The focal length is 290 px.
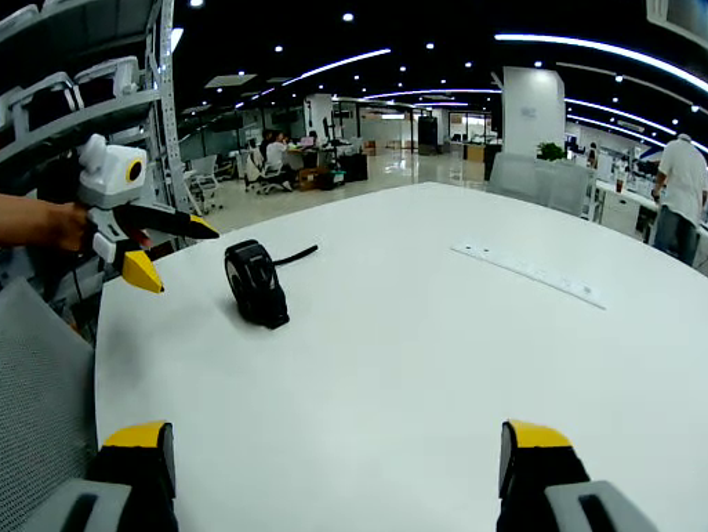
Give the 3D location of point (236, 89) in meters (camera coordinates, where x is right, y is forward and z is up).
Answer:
(-2.495, 5.204, 3.951)

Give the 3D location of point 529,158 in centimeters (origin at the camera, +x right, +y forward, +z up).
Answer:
(77.5, 106.4, 48.9)

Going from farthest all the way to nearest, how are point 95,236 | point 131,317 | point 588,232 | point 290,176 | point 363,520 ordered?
point 290,176 > point 588,232 > point 131,317 > point 95,236 > point 363,520

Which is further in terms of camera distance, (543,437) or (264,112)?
(264,112)

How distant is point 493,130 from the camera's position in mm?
5061

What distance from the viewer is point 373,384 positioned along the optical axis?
9.45 inches

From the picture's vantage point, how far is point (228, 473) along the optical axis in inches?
6.18

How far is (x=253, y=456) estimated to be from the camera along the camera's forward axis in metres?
0.17

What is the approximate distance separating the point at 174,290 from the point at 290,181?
4985 mm

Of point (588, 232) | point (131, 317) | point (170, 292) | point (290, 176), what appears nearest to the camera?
point (131, 317)

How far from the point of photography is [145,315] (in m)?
0.35

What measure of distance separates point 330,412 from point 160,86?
1.12m

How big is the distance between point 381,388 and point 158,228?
316 mm

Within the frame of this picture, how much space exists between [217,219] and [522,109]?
5529 millimetres

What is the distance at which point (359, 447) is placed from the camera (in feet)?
0.60

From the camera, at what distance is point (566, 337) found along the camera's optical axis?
0.27 meters

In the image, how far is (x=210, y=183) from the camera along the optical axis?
4322mm

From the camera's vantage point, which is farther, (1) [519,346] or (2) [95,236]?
(1) [519,346]

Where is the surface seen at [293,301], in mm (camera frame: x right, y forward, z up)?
(-78, 368, -46)

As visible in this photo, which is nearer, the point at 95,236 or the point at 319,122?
the point at 95,236

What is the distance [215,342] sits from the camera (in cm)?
29.5

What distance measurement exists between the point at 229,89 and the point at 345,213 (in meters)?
6.36

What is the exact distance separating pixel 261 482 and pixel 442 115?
23.005 ft
